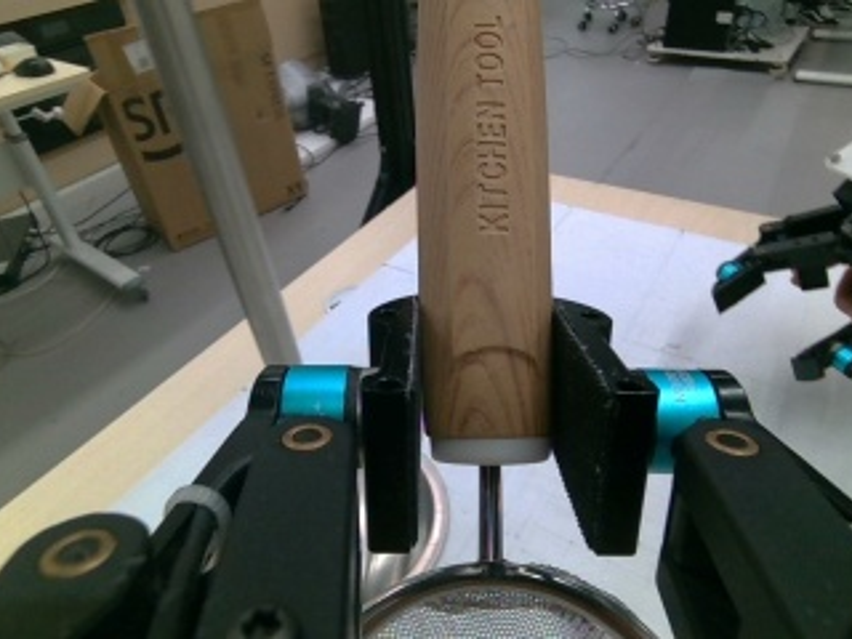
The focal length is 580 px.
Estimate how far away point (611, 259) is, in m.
0.587
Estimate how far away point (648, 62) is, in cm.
302.5
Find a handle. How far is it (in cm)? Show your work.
Location: (480, 91)
Edges: (418, 234), (549, 230)
Span in pixels = sqrt((549 - 418)^2 + (234 - 230)^2) = 131 px
Actual span: about 2.3 cm
Depth = focal length * actual span / span in pixels = 580 * 2.3 / 131 = 10.2 cm
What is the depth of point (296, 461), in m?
0.066
